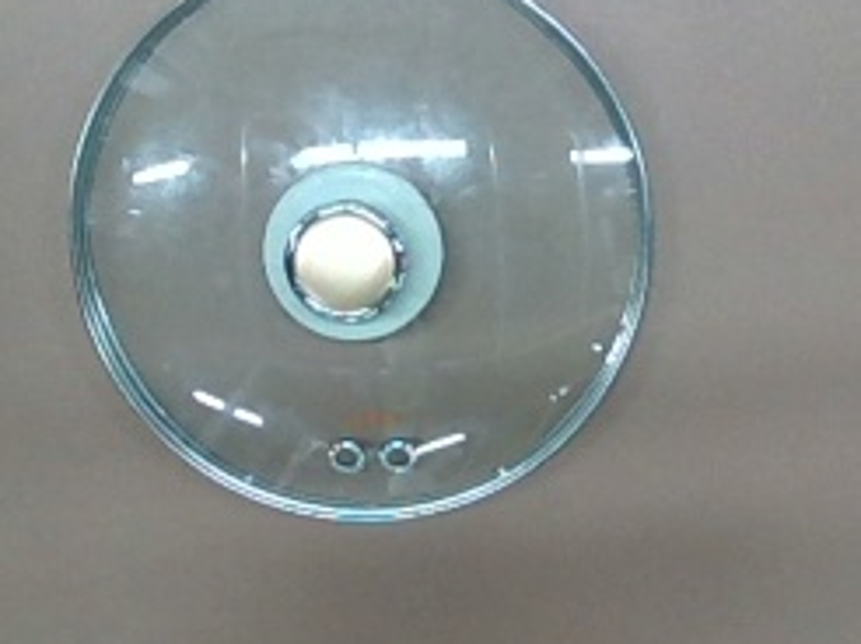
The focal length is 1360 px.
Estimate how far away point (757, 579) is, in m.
0.590
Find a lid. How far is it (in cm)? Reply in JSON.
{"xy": [358, 208], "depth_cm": 51.1}
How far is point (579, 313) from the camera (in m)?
0.569
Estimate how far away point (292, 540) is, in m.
0.588
